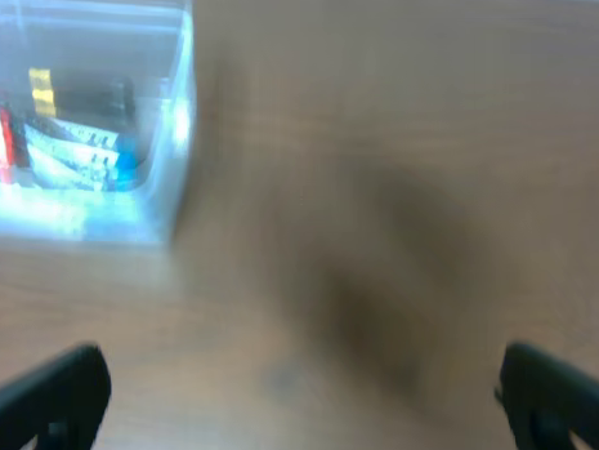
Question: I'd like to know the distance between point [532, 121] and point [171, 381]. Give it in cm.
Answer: The distance is about 42.7 cm.

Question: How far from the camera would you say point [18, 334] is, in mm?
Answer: Close to 311 mm.

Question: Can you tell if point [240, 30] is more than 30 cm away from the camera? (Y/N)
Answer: Y

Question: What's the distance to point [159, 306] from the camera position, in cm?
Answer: The depth is 32.7 cm.

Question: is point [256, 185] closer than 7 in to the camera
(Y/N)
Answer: N

